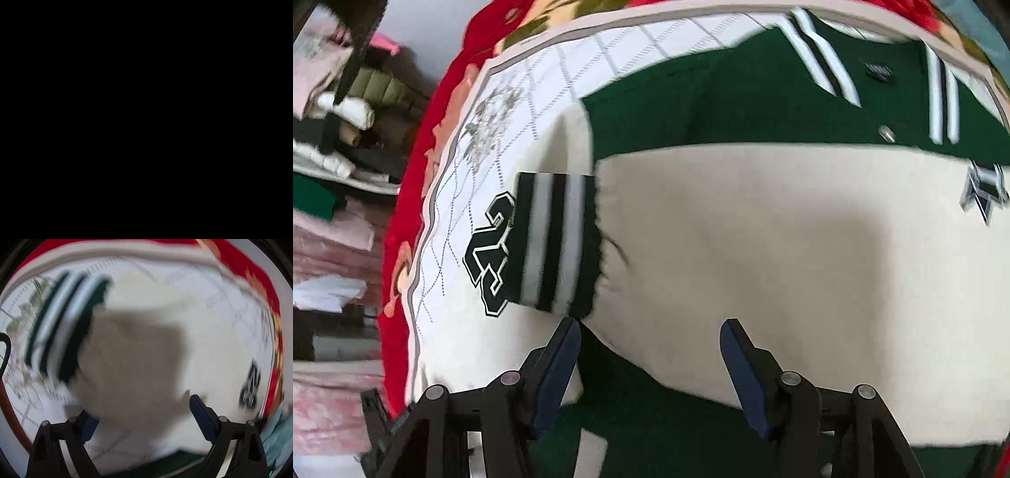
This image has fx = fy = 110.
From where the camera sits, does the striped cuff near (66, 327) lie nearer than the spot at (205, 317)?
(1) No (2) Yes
(2) Yes
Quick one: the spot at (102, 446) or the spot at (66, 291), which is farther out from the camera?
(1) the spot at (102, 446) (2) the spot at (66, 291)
(1) the spot at (102, 446)
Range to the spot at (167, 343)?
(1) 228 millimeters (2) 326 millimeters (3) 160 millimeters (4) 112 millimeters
(4) 112 millimeters
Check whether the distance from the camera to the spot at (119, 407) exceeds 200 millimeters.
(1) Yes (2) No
(2) No
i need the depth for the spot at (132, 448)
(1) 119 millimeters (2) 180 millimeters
(1) 119 millimeters
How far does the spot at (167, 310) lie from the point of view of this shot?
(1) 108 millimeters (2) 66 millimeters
(1) 108 millimeters
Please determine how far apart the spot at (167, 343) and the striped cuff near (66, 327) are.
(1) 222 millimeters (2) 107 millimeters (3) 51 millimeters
(2) 107 millimeters
